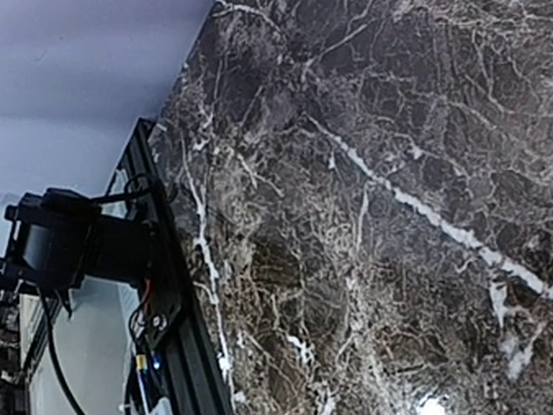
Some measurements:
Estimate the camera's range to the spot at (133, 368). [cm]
53.2
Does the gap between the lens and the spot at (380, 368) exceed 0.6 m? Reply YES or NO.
NO.
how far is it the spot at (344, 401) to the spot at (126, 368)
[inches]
12.4
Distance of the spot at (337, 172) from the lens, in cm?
35.1
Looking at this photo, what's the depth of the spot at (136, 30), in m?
0.601
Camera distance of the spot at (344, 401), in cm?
29.7
